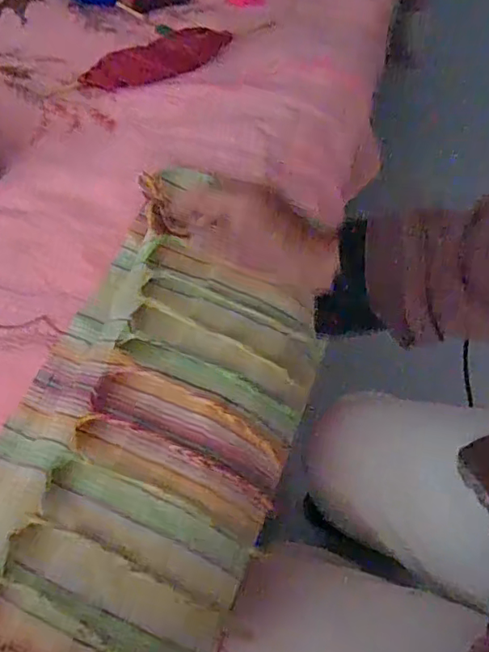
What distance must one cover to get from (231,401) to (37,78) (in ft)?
1.729

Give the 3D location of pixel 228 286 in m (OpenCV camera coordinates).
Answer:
(-0.015, -0.036, 0.505)

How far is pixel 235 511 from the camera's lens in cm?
42.3

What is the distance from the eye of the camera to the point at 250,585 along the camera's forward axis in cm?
40.7

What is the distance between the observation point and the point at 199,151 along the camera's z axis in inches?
24.03

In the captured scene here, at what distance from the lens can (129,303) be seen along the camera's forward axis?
0.483 meters

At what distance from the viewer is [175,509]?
1.335 feet

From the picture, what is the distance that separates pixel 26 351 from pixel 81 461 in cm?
12.5

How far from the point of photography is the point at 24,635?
1.171ft

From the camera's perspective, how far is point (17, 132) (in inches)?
24.86

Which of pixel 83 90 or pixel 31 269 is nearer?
pixel 31 269

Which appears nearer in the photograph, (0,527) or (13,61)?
(0,527)

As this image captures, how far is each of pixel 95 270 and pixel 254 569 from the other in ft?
0.997

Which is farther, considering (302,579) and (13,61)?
(13,61)

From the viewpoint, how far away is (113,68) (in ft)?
2.171

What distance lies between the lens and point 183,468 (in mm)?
418

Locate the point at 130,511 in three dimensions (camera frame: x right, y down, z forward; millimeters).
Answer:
(-84, 136, 399)

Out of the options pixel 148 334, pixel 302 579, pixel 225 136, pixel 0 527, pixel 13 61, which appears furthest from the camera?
pixel 13 61

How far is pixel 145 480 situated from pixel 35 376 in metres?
0.134

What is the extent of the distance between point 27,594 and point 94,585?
44mm

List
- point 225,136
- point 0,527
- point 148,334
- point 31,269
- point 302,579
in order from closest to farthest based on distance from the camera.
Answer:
1. point 0,527
2. point 302,579
3. point 148,334
4. point 31,269
5. point 225,136

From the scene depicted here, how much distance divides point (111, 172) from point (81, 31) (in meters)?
0.306

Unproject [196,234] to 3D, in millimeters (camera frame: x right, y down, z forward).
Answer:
(-46, -88, 526)
